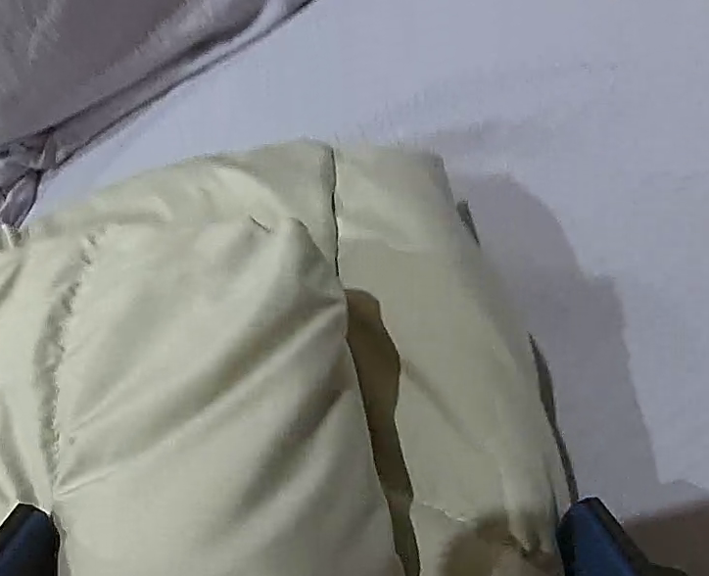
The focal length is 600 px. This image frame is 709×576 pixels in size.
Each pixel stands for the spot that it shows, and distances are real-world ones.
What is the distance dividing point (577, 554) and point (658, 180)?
0.310 feet

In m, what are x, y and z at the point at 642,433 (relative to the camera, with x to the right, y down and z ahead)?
(0.065, 0.031, 0.122)

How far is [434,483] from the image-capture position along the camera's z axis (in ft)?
0.325

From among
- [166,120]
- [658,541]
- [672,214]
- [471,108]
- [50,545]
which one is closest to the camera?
[50,545]

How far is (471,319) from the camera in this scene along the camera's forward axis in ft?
0.380

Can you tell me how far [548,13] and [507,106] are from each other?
3.8cm

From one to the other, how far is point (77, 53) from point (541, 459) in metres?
0.273

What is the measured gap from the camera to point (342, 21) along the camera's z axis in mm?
232

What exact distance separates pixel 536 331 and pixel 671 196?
0.049 metres

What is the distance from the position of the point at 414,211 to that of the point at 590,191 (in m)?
0.051

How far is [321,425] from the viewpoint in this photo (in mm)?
92

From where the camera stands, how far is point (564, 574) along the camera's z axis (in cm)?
9.4

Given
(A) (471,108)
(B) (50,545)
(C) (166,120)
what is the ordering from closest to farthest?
(B) (50,545) → (A) (471,108) → (C) (166,120)

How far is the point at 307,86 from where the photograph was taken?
22.9 cm

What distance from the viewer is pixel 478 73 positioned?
18.3cm

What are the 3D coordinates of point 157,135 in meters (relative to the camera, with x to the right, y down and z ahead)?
(-0.096, -0.077, 0.285)

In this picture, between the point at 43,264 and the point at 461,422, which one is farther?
the point at 43,264

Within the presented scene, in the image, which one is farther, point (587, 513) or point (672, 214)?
point (672, 214)

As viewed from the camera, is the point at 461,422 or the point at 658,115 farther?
the point at 658,115

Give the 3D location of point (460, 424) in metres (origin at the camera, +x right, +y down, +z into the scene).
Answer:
(0.019, 0.024, 0.104)

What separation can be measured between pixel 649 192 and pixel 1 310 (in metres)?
0.163

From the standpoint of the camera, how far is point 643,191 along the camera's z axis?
0.462 feet

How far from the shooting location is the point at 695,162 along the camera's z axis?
0.135 meters
